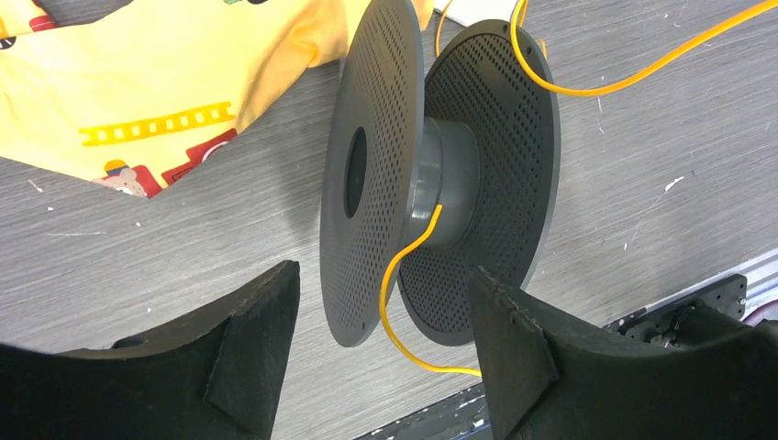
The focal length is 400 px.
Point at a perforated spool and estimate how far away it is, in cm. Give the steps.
Location: (482, 93)
Opposite edges: (462, 344), (506, 24)
Size in the image = √((506 - 462)² + (344 - 24)²) = 323 px
Actual size ≈ 16.7 cm
Distance from the camera = focal length × actual size / size in the image = 400 × 16.7 / 323 = 20.7 cm
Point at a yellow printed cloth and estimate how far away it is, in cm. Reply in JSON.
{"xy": [136, 87], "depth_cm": 25.8}
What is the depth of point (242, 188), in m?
0.317
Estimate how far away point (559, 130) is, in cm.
16.5
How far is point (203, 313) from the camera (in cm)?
9.4
